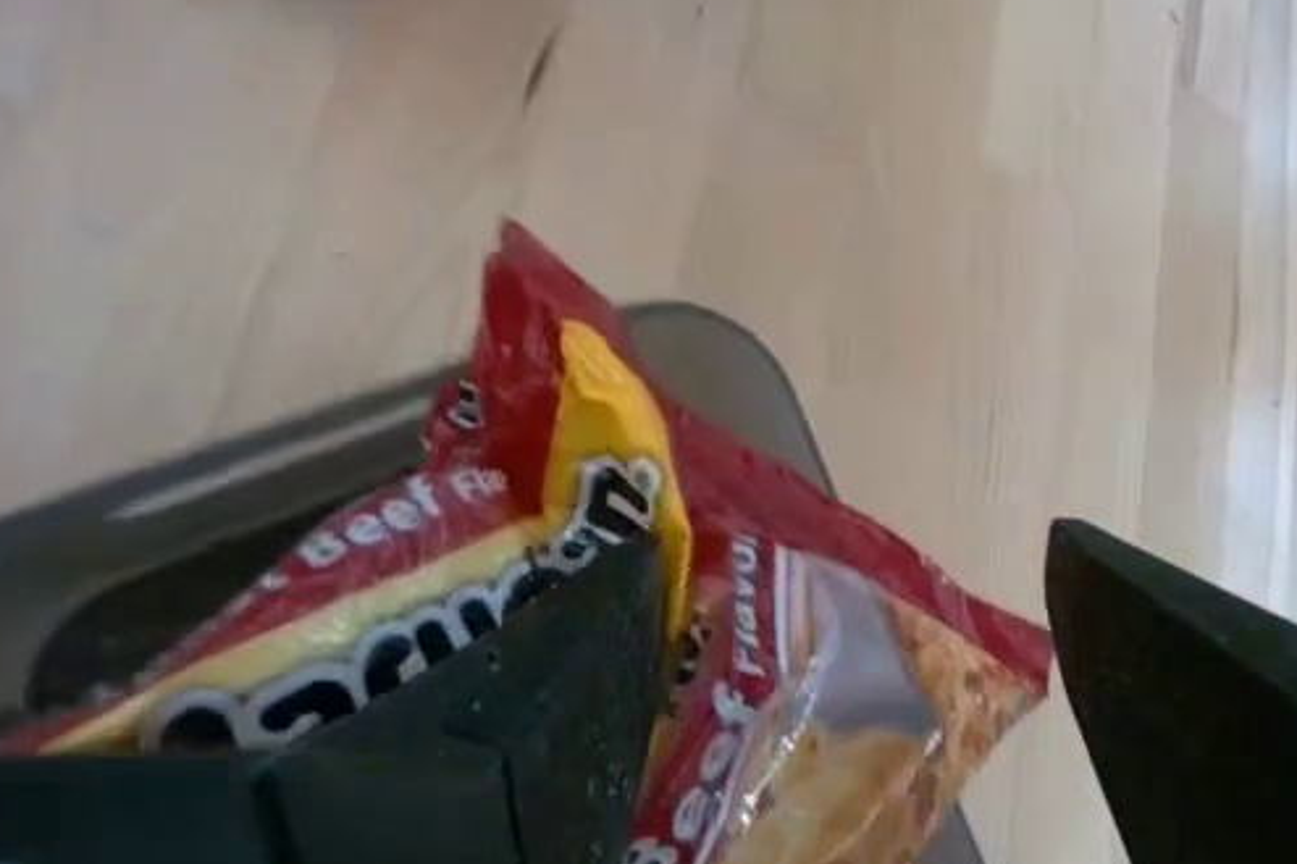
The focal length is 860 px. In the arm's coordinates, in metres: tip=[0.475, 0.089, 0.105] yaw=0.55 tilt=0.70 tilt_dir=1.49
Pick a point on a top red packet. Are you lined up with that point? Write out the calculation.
Top red packet: pixel (725, 644)
Going straight down, the gripper lands at: (794, 580)
Offset right in the image ~ -0.013 m
Offset up in the image ~ -0.008 m
Image right, in the arm's axes = (cos(yaw), sin(yaw)) = (cos(0.55), sin(0.55)) = (0.853, 0.523)
Image up, in the arm's axes = (-sin(yaw), cos(yaw)) = (-0.523, 0.853)
Move = offset right * image right + offset up * image up = -0.013 * (0.853, 0.523) + (-0.008) * (-0.523, 0.853) = (-0.007, -0.014) m
Goal = tip + move = (0.475, 0.089) + (-0.007, -0.014) = (0.468, 0.075) m
Distance to move = sqrt((-0.007)**2 + (-0.014)**2) = 0.016 m
Lined up (within 0.02 m)? 0.016 < 0.02, so yes
